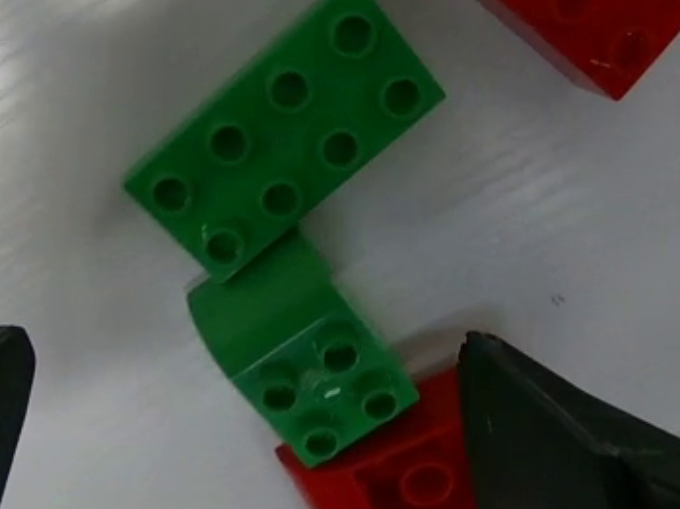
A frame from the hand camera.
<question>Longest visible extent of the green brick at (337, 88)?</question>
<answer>0.061 metres.</answer>
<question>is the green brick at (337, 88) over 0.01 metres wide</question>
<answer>Yep.</answer>
